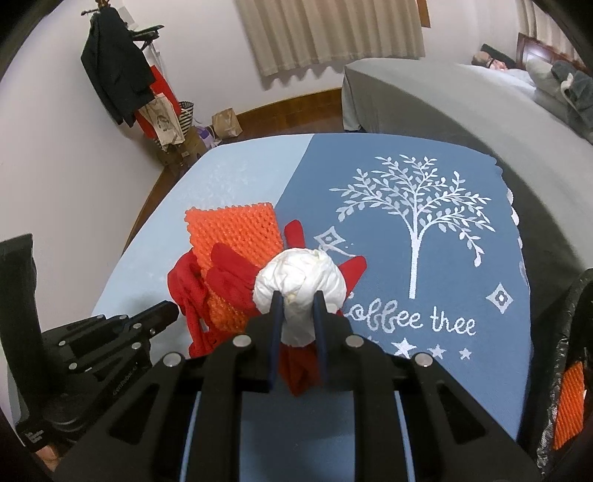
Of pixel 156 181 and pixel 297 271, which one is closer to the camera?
pixel 297 271

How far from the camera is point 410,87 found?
0.692 meters

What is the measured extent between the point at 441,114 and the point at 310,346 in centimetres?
77.5

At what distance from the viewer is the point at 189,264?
19.2 cm

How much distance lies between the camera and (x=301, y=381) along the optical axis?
0.152 meters

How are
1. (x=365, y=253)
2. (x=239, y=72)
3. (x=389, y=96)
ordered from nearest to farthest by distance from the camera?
(x=365, y=253) → (x=389, y=96) → (x=239, y=72)

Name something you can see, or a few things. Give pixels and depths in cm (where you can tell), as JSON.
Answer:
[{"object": "white paper wad", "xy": [300, 286], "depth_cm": 12.1}, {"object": "black bin bag", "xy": [556, 352]}]

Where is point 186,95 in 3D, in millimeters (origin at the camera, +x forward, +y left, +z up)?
(1567, 1025, 1349)

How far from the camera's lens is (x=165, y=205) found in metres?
0.384

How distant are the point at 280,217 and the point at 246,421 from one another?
0.742 feet

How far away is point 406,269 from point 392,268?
14mm

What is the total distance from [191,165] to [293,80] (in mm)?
1160

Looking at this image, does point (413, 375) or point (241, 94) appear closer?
point (413, 375)

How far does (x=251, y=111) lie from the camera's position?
1.806 m

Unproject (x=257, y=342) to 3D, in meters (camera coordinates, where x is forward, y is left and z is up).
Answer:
(0.081, 0.016, -0.038)

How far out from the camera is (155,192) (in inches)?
52.39

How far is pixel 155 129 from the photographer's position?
39.16 inches

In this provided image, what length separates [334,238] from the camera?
9.36 inches
